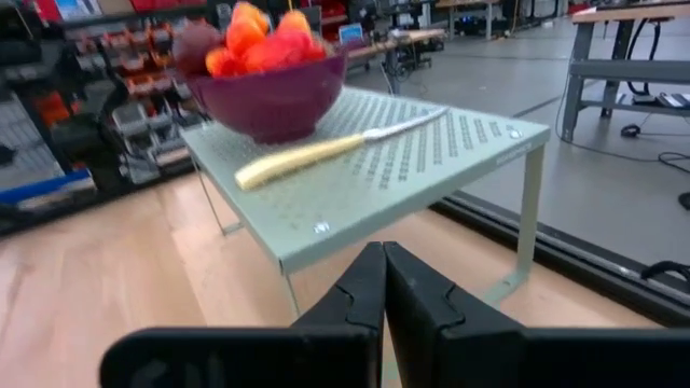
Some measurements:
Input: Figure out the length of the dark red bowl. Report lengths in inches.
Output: 4.4
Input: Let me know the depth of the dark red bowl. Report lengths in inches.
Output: 10.8
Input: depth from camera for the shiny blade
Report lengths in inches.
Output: 11.8
